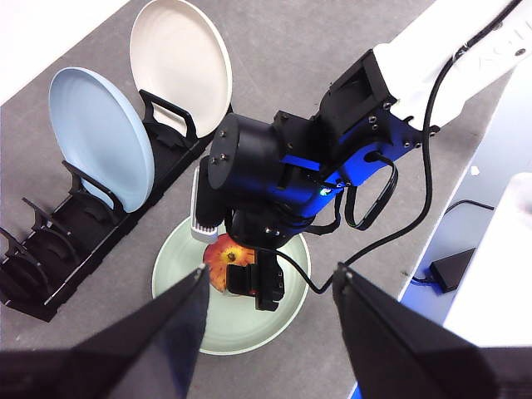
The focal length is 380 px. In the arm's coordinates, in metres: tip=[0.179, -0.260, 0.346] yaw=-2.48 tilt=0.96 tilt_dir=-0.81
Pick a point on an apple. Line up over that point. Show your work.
Apple: at (220, 253)
Going straight down, the gripper lands at: (316, 398)
Gap right in the image ≈ -0.103 m
Gap up in the image ≈ 0.152 m
Image right, in the arm's axes = (cos(yaw), sin(yaw)) = (cos(-2.48), sin(-2.48)) = (-0.789, -0.614)
Image up, in the arm's axes = (-sin(yaw), cos(yaw)) = (0.614, -0.789)
Move = gap right · image right + gap up · image up = -0.103 · (-0.789, -0.614) + 0.152 · (0.614, -0.789) = (0.175, -0.057) m
New position = tip + move = (0.179, -0.260) + (0.175, -0.057) = (0.354, -0.317) m
Distance to move = √(0.175² + (-0.057)²) = 0.184 m
Lined up already (within 0.02 m)? 0.184 ≥ 0.02, so no
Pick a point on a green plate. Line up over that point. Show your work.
Green plate: at (179, 266)
Going straight down, the gripper lands at: (316, 398)
Gap right in the image ≈ -0.169 m
Gap up in the image ≈ 0.157 m
Image right, in the arm's axes = (cos(yaw), sin(yaw)) = (cos(-2.48), sin(-2.48)) = (-0.789, -0.614)
Image up, in the arm's axes = (-sin(yaw), cos(yaw)) = (0.614, -0.789)
Move = gap right · image right + gap up · image up = -0.169 · (-0.789, -0.614) + 0.157 · (0.614, -0.789) = (0.230, -0.020) m
New position = tip + move = (0.179, -0.260) + (0.230, -0.020) = (0.409, -0.280) m
Distance to move = √(0.230² + (-0.020)²) = 0.231 m
Lined up already (within 0.02 m)? 0.231 ≥ 0.02, so no
